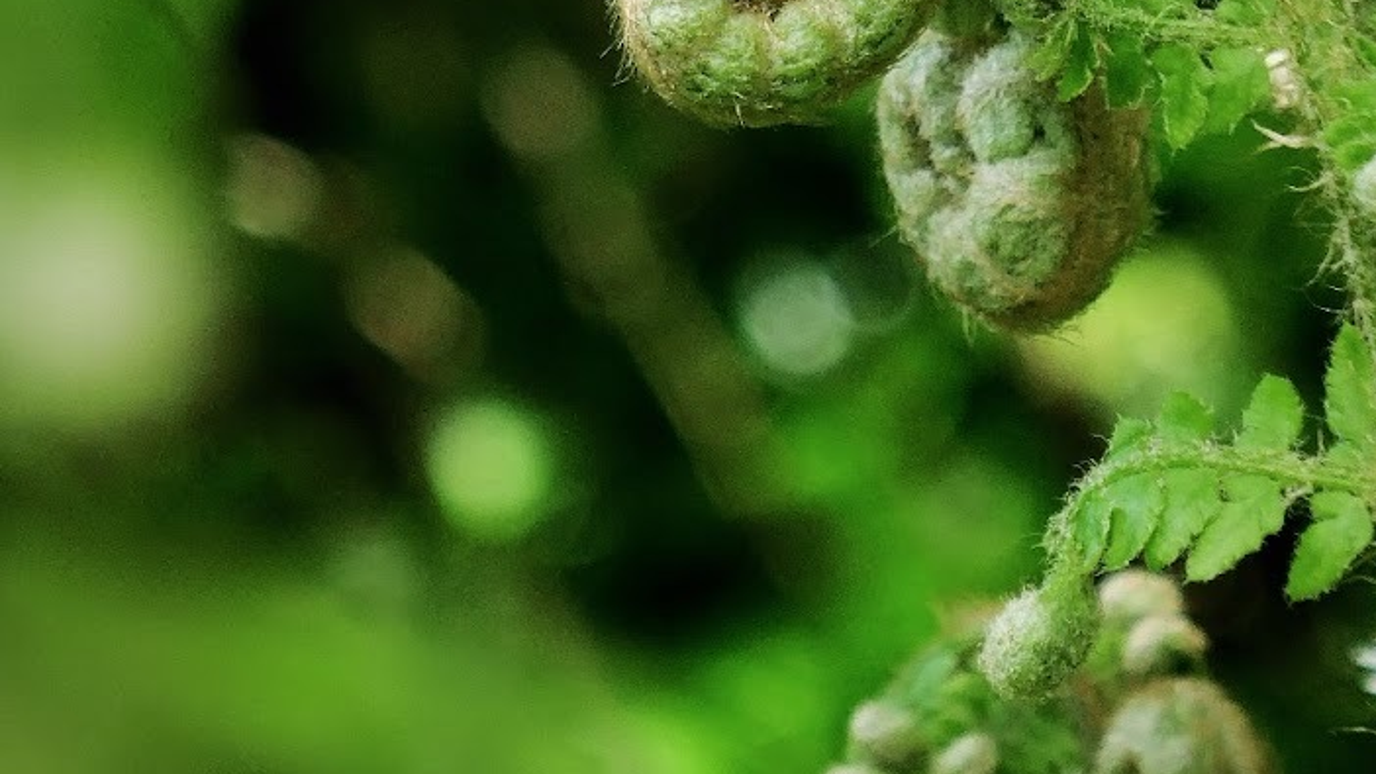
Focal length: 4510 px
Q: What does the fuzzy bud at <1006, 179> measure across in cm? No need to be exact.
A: About 2 centimetres, judging by the image.
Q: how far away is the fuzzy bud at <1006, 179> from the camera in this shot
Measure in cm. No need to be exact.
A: The depth is 40 centimetres.
